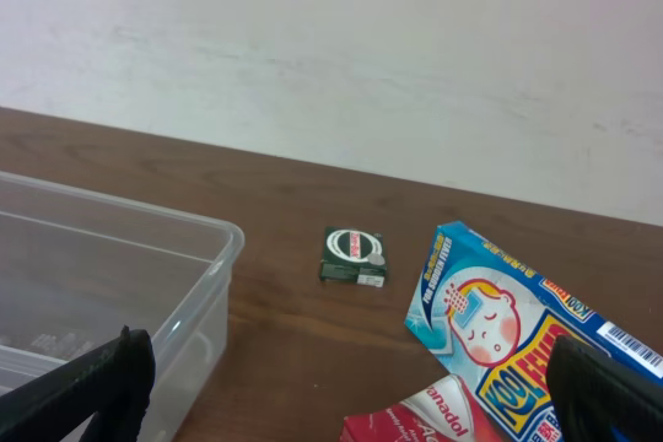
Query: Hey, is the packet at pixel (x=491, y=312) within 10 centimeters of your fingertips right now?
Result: no
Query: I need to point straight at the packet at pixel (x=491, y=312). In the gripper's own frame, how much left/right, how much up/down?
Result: right: 9.5 centimeters / down: 9.9 centimeters
